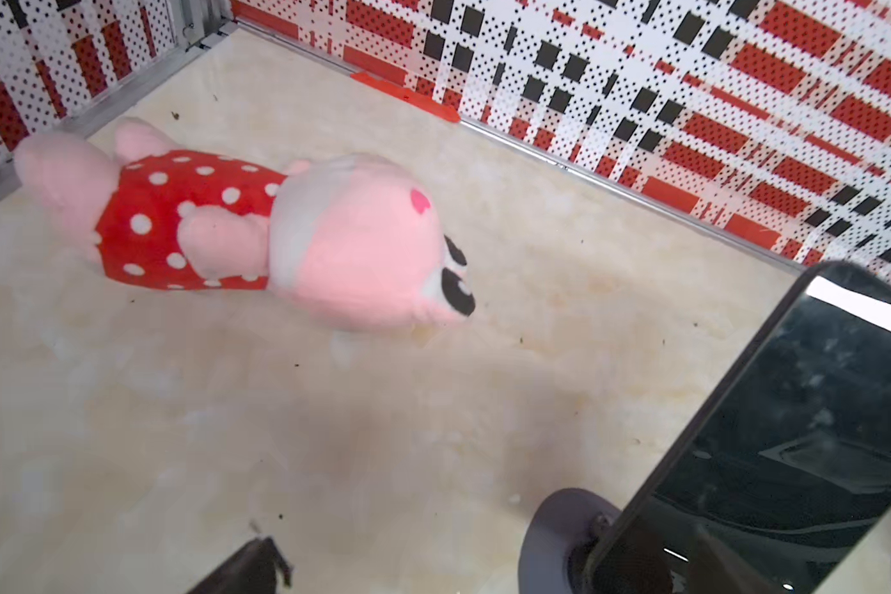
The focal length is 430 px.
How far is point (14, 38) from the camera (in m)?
0.290
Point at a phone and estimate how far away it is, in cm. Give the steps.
Position in the image: (854, 385)
Edges: (700, 407), (865, 532)
Size in pixels = √((865 − 700)² + (532 − 407)²) = 207 px
True size ≈ 7.3 cm
Depth = focal length × true size / size in pixels = 430 × 7.3 / 207 = 15.2 cm
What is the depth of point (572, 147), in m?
0.500
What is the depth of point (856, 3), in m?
0.361
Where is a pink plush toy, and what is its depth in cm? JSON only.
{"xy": [329, 233], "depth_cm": 20.0}
